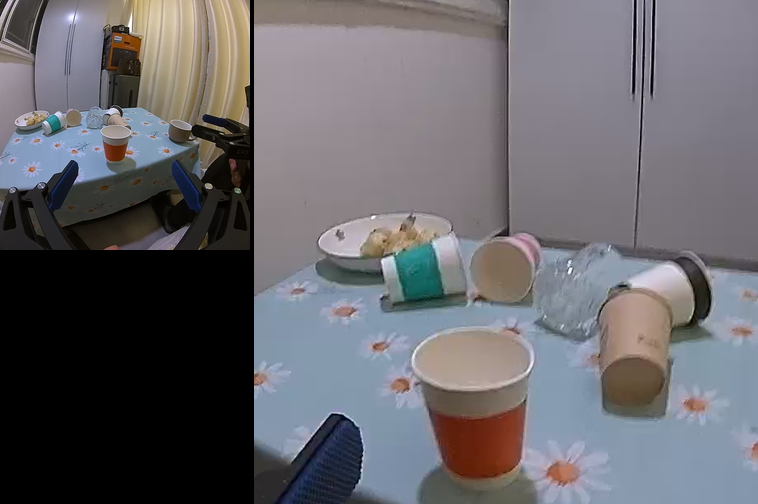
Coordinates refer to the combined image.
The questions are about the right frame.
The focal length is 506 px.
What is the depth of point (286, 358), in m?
0.45
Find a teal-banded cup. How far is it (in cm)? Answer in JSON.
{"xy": [424, 271], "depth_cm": 55.7}
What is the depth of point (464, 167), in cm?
164.6
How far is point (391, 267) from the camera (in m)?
0.55
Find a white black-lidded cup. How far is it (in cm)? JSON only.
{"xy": [674, 289], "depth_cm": 49.2}
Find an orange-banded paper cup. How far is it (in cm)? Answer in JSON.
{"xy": [475, 406], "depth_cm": 27.6}
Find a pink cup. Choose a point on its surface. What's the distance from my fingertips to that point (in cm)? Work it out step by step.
Where the fingertips would meet: pixel (564, 420), depth ≈ 12.9 cm
Pink cup: pixel (503, 268), depth ≈ 57.3 cm
Ahead = object depth - fingertip depth = 57.3 - 12.9 = 44.4 cm
Right of the fingertips ≈ -6.6 cm
Down from the fingertips ≈ -5.2 cm
Distance = √(ahead² + right² + down²) = √(44.4² + (-6.6)² + (-5.2)²) = 45.2 cm
